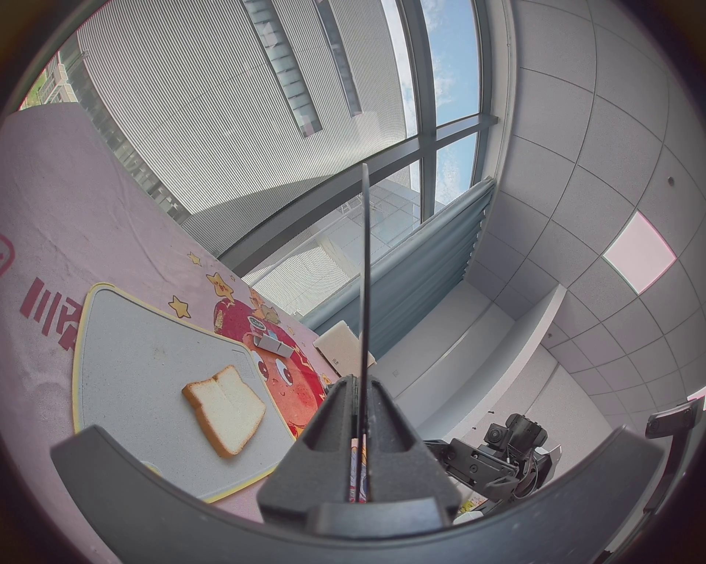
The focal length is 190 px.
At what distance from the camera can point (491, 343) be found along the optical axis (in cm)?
240.2

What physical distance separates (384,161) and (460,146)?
911mm

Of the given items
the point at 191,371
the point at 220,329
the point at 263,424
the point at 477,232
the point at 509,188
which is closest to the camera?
the point at 191,371

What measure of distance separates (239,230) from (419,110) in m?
1.18

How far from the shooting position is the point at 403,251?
1269 mm

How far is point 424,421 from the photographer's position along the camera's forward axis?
2.14 metres

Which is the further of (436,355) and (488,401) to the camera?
(436,355)

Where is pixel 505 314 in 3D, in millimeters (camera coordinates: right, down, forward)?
(2393, 522, 2528)

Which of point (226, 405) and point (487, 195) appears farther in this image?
point (487, 195)

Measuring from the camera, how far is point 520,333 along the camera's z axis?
69.75 inches

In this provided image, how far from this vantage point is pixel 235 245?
805 mm

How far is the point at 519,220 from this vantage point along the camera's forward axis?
1.55 meters

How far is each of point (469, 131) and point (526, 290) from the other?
2064 millimetres

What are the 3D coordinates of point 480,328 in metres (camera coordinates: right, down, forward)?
(1.932, 0.718, 2.567)

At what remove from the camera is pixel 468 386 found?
1993 mm

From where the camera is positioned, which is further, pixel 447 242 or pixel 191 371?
pixel 447 242

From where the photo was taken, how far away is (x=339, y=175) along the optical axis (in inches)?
35.32

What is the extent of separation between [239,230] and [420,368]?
9.018 ft

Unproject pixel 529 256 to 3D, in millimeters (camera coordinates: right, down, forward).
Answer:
(1962, -279, 1663)

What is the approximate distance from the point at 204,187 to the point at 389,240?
4.078 ft

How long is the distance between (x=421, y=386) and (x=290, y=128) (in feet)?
9.90

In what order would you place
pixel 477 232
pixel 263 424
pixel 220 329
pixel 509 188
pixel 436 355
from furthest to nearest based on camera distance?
pixel 436 355 > pixel 477 232 > pixel 509 188 > pixel 220 329 > pixel 263 424

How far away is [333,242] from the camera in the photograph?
1.15 meters
